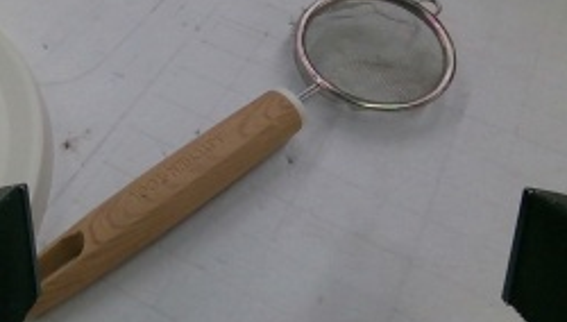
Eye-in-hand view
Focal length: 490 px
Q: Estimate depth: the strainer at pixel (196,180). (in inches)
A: I'd say 6.7 in.
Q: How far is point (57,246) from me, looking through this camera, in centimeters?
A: The depth is 15.2 cm.
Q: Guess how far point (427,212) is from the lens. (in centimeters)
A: I'd say 19.8 cm.
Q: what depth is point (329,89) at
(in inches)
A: Roughly 8.7 in.
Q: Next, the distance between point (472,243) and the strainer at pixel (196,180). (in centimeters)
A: roughly 10.6 cm
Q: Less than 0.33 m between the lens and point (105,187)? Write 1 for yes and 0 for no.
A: 1
